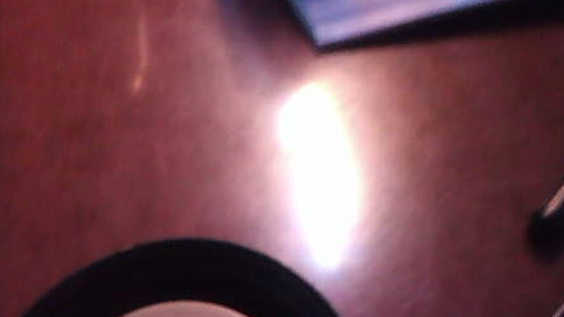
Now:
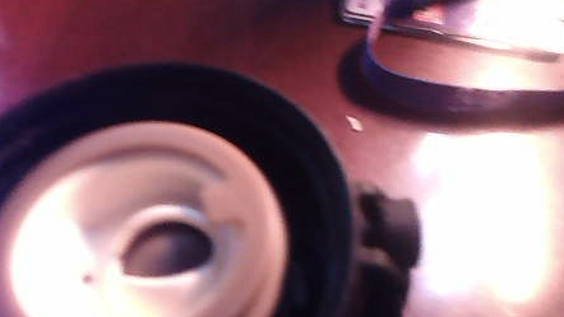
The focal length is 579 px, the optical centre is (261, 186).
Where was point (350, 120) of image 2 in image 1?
out of view
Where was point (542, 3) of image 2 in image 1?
out of view
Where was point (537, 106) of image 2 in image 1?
out of view
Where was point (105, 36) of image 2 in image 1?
out of view
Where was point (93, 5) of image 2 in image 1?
out of view
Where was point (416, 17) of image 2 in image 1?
out of view
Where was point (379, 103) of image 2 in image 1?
out of view
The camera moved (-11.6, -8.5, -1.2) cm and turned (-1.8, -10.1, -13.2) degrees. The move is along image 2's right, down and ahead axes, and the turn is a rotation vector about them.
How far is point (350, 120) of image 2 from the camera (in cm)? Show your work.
In image 1: out of view, so can't triangulate
Estimated depth ≈ 23.8 cm
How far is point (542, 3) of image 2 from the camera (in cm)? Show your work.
In image 1: out of view, so can't triangulate
Estimated depth ≈ 28.0 cm
